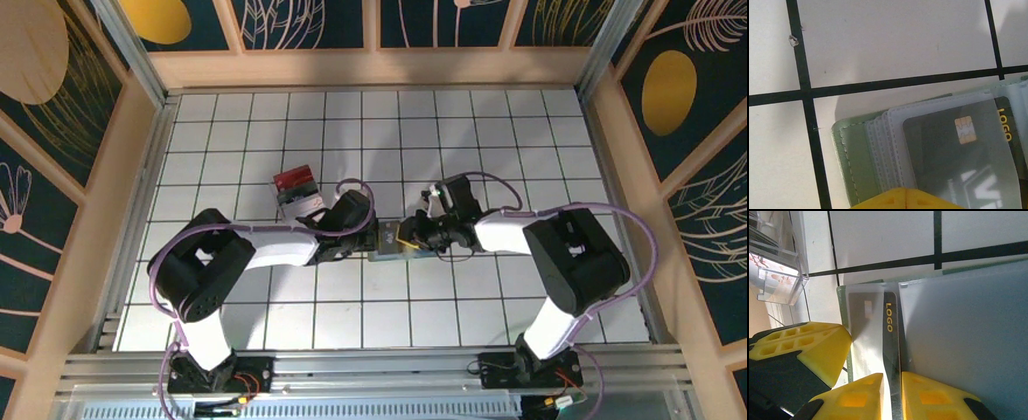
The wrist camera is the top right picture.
Distance, the dark grey credit card located at [962, 154] to the card holder located at [851, 154], in cm? No need to be exact.
5 centimetres.

Estimate the distance from the camera to the spot at [822, 40]. (Unit: cm) No need to be exact.
10 centimetres.

Is the dark grey credit card located at [962, 154] farther from the camera than the spot at [993, 41], or is it the other way around?
The spot at [993, 41].

So how far is the spot at [993, 41] from the spot at [893, 70], in cm? No need to be exact.
6 centimetres.

Guess how far the card holder located at [851, 154] is from the lens. (Unit: cm) No need to be exact.
10 centimetres.

